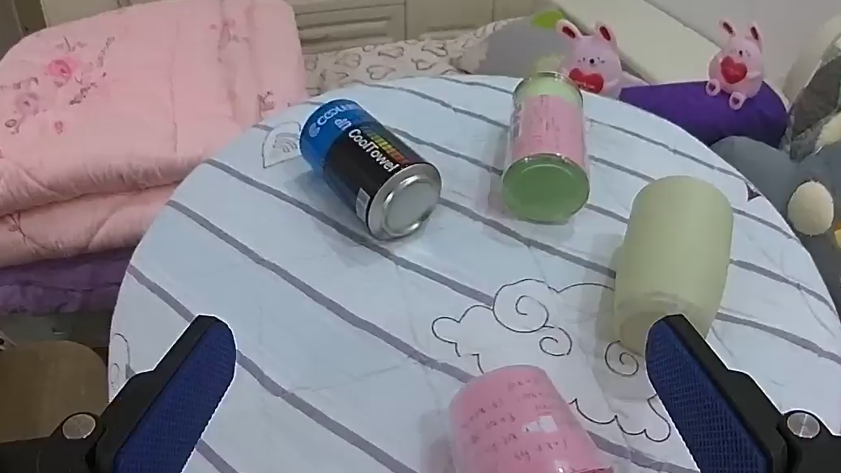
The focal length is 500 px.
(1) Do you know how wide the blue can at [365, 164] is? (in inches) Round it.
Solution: ~2 in.
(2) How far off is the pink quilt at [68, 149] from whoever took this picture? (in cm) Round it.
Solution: ~70 cm.
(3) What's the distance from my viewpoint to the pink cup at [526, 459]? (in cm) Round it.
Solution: ~18 cm.
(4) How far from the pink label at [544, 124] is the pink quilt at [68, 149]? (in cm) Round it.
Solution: ~79 cm.
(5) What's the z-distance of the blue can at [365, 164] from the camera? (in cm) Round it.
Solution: ~35 cm.
